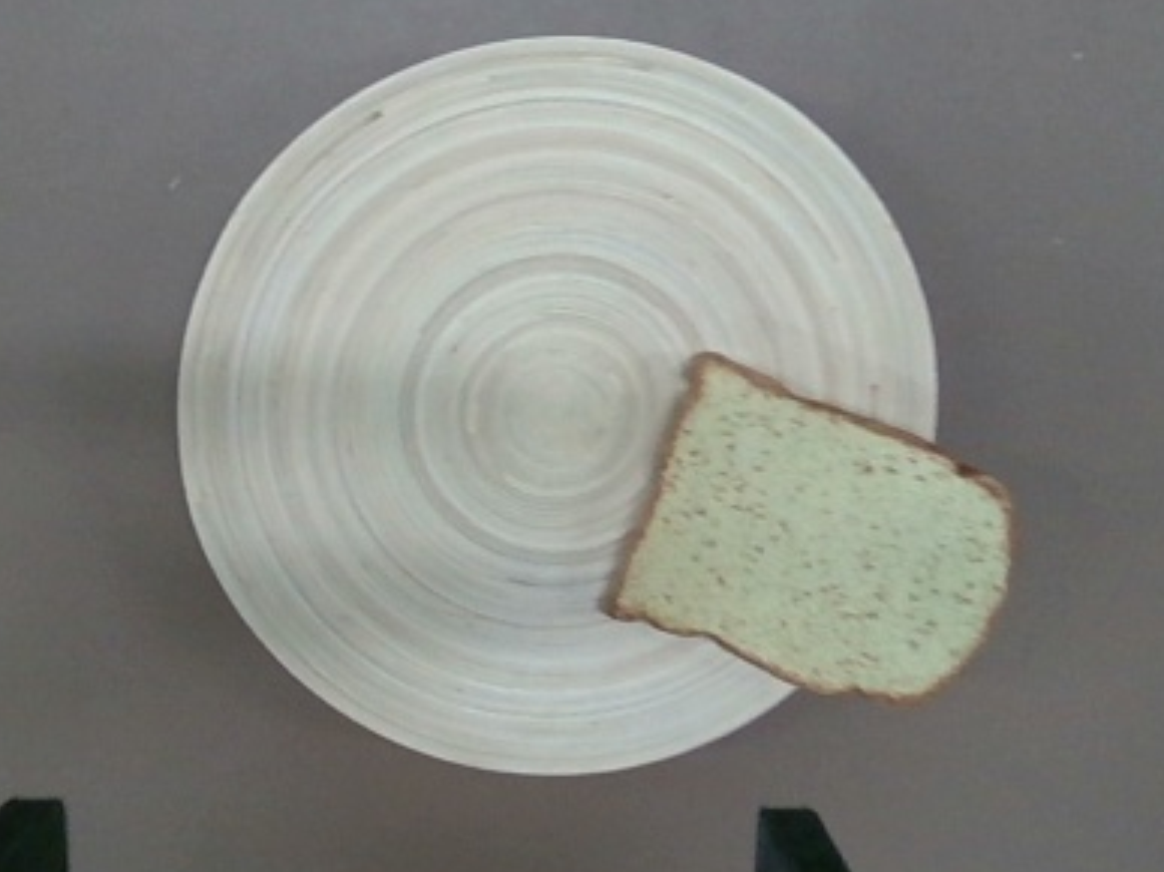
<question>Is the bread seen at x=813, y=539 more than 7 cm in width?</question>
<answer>Yep</answer>
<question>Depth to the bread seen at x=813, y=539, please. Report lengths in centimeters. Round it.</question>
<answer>That's 47 cm.</answer>
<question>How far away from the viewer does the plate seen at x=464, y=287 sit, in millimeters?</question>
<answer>Close to 478 mm.</answer>
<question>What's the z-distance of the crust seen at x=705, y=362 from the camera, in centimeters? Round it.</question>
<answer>About 47 cm.</answer>
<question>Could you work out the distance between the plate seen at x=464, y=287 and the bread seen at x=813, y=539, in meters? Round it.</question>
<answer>Best guess: 0.17 m.</answer>
